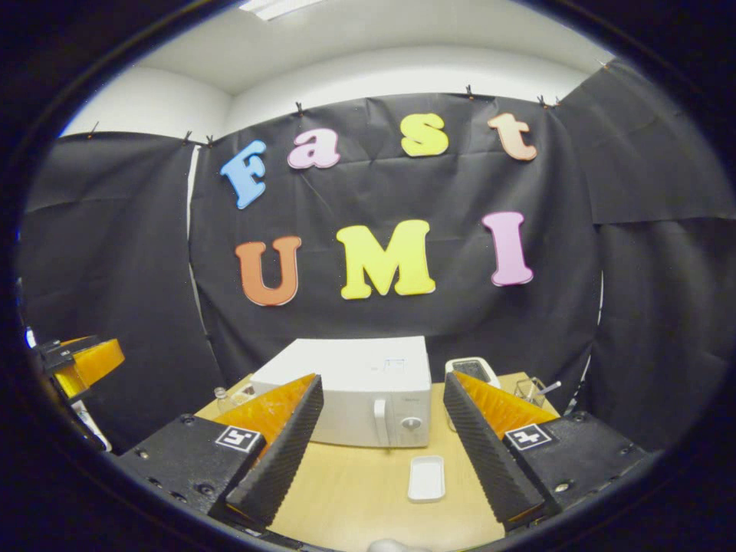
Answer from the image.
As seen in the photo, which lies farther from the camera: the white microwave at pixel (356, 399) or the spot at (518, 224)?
The spot at (518, 224)
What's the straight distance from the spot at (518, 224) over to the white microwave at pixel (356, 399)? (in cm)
85.8 centimetres
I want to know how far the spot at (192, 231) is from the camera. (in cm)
89.8 centimetres
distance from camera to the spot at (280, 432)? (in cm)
7.6 centimetres
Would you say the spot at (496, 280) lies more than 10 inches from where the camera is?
Yes
